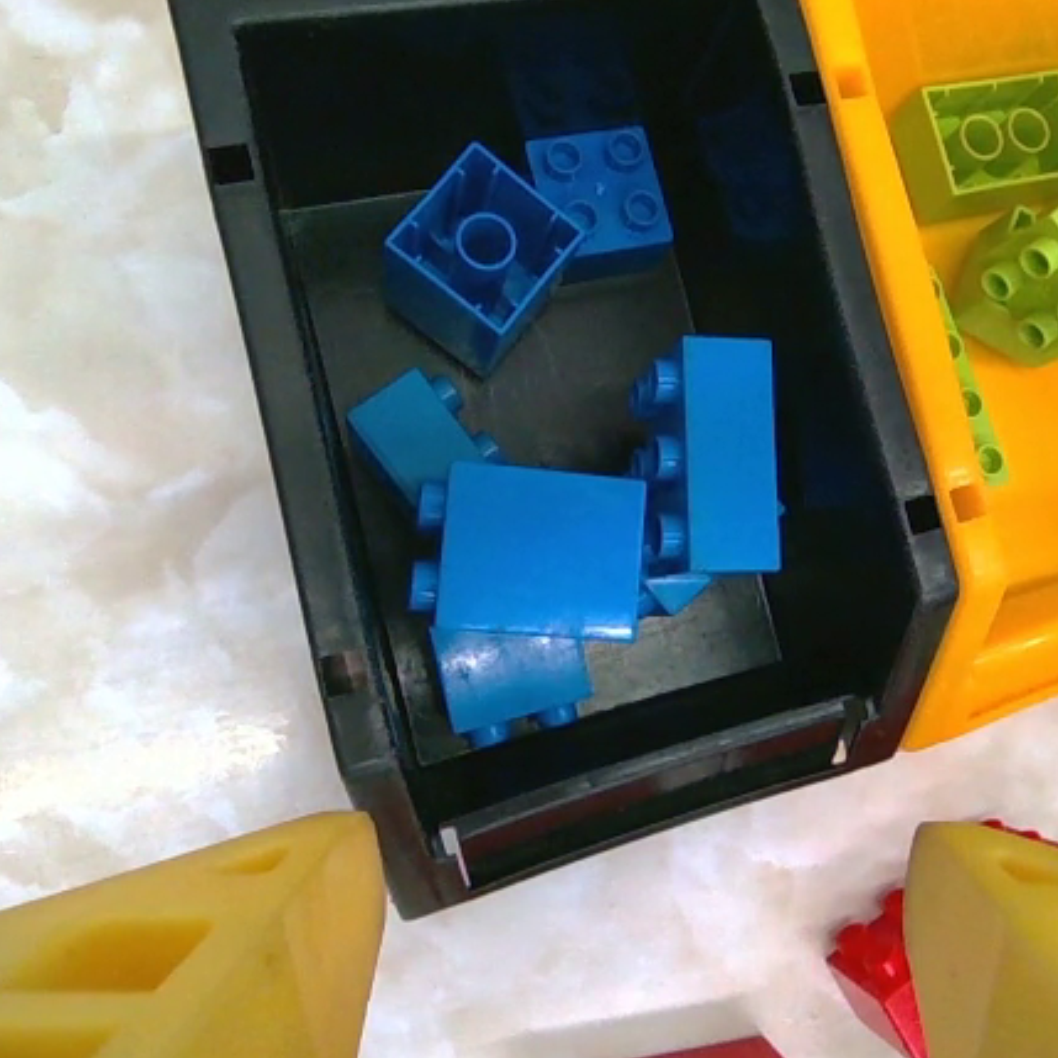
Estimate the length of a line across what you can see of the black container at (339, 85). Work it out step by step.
Physical size: about 11.8 cm
Edges: (272, 455), (877, 304)
Size in pixels = sqrt((877 - 272)^2 + (455 - 304)^2) = 624 px
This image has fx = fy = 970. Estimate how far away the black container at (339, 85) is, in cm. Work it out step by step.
Distance = focal length * physical size / size in pixels = 970 * 11.8 / 624 = 18.3 cm
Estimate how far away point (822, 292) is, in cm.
19.7
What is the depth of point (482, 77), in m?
0.21
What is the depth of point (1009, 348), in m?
0.28
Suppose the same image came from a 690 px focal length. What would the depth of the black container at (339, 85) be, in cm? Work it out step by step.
Distance = focal length * physical size / size in pixels = 690 * 11.8 / 624 = 13.0 cm
